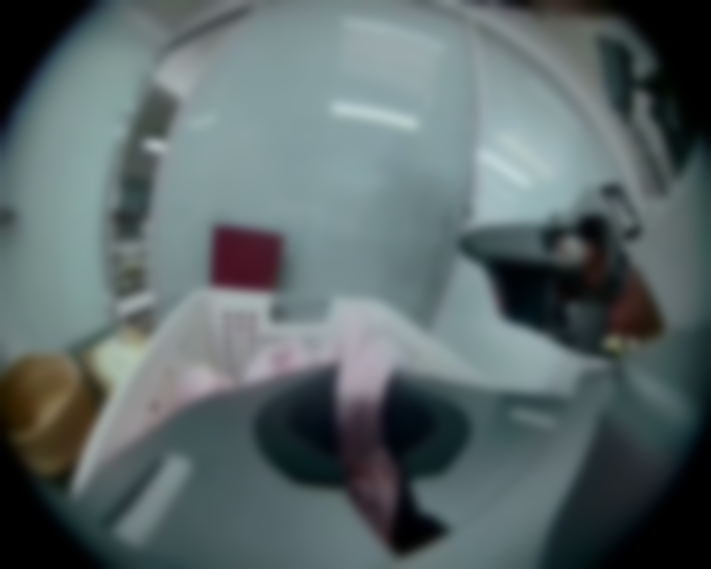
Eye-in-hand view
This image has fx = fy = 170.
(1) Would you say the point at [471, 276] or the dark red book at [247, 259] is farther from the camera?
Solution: The point at [471, 276]
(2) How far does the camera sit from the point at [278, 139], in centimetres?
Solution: Approximately 37.8 cm
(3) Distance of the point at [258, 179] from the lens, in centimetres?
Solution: Approximately 40.8 cm
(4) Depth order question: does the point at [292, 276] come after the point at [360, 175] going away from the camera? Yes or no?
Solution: Yes
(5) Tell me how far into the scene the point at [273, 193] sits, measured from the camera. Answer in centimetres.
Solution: Approximately 42.0 cm
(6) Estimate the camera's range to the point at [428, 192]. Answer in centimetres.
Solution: Approximately 41.9 cm
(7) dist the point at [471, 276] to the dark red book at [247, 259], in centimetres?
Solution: Approximately 64.0 cm
